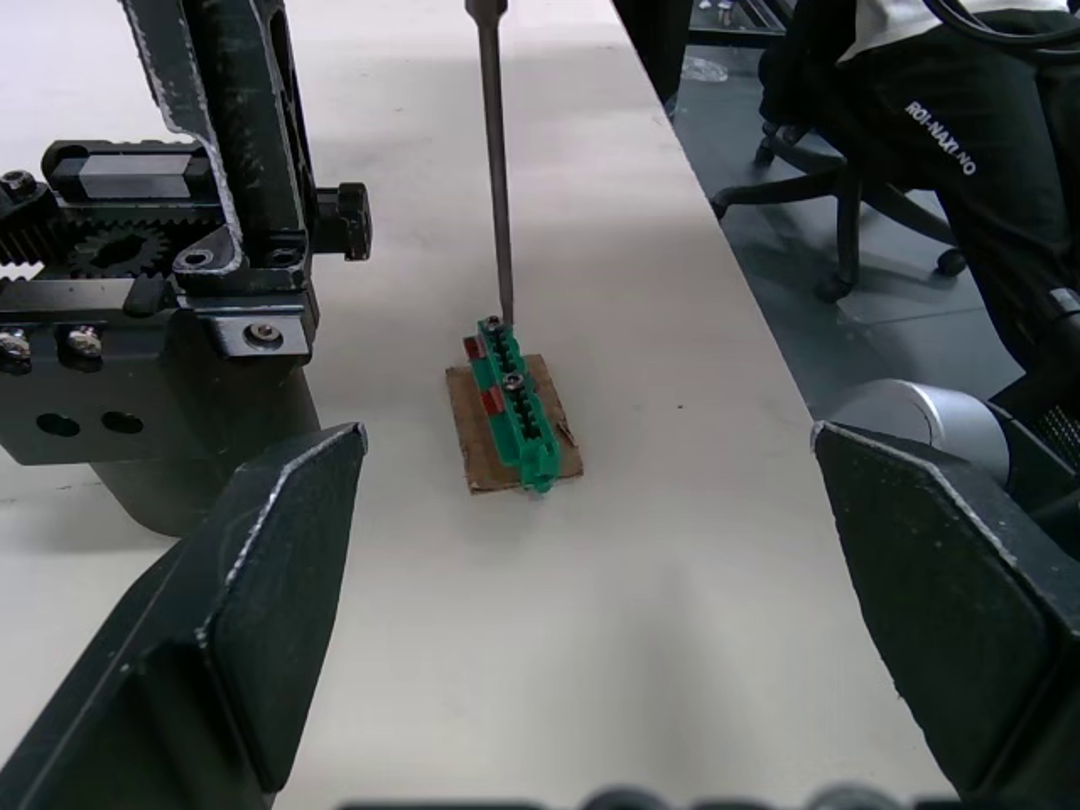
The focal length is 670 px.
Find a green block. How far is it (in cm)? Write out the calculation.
Location: (523, 434)
Opposite edges: (488, 416), (537, 397)
Size in pixels = sqrt((537 - 488)**2 + (416 - 397)**2) = 53 px
Actual size ~ 1.3 cm
Distance from the camera = focal length * actual size / size in pixels = 670 * 1.3 / 53 = 16.4 cm
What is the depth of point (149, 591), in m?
0.061
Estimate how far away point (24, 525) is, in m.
0.145
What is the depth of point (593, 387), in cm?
17.9
